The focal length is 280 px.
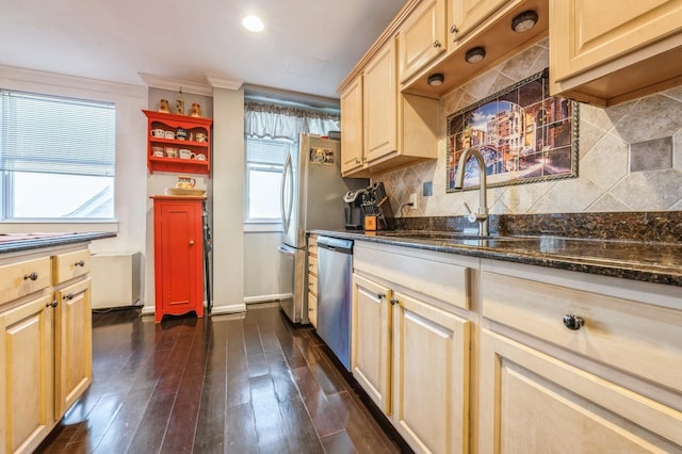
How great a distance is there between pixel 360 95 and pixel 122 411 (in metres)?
2.47

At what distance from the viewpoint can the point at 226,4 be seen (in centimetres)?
193

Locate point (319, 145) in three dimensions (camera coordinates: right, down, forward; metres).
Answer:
(-0.20, -0.76, 2.60)

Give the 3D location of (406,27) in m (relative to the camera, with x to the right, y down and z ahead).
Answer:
(0.38, -1.17, 1.64)

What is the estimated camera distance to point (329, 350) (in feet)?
6.77

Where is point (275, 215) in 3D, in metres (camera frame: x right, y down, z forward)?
(-0.80, -0.14, 3.43)

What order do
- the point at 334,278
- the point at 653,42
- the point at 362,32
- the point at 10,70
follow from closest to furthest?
the point at 653,42, the point at 334,278, the point at 362,32, the point at 10,70

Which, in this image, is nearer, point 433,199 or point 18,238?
point 18,238

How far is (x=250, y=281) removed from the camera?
10.8 ft

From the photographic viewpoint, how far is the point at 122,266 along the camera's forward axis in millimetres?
2916

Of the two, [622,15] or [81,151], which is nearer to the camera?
[622,15]

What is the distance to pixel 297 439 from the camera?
1.22 m

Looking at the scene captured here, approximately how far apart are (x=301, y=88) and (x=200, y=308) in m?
2.58

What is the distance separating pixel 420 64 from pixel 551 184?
0.92 m

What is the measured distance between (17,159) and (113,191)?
2.81ft

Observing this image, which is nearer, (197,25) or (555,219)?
(555,219)

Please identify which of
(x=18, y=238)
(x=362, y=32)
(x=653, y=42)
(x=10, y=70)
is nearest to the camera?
(x=653, y=42)

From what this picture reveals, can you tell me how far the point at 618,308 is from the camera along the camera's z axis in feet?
1.65

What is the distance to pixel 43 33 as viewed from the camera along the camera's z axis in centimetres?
226

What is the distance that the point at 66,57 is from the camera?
259 centimetres

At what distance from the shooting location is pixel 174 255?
2.72 meters

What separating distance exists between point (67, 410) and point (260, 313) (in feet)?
5.48

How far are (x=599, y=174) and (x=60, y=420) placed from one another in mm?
2507
